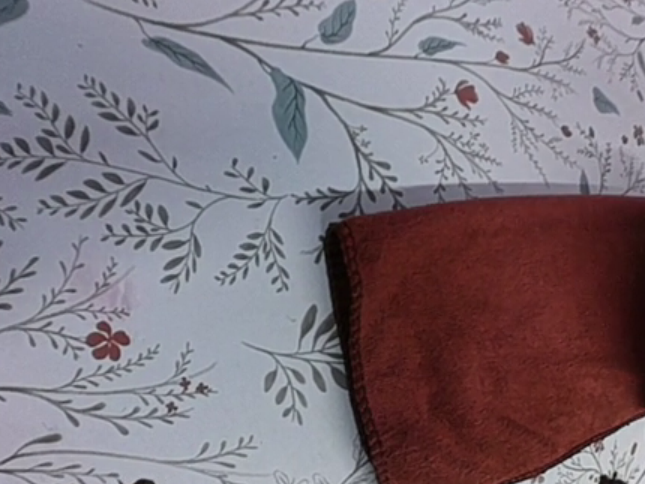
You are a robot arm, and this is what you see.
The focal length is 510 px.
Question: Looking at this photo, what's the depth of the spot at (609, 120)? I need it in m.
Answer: 0.303 metres

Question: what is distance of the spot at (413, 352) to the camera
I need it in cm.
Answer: 21.1 centimetres

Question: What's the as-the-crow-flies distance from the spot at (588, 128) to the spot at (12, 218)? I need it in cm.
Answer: 31.5 centimetres

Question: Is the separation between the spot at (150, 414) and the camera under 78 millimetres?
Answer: no

